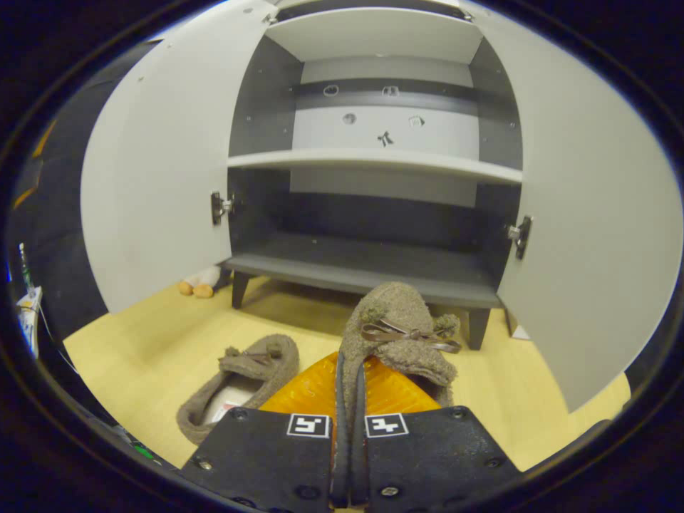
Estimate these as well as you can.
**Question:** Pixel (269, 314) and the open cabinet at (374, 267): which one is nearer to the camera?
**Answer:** the open cabinet at (374, 267)

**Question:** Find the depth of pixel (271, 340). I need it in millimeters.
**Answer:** ~263 mm

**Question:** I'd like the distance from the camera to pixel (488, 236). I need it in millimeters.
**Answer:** ~355 mm

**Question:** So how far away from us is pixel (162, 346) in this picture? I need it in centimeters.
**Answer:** ~27.7 cm

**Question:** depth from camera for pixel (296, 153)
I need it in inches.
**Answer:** ~11.3 in

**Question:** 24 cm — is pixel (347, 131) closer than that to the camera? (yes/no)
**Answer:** no

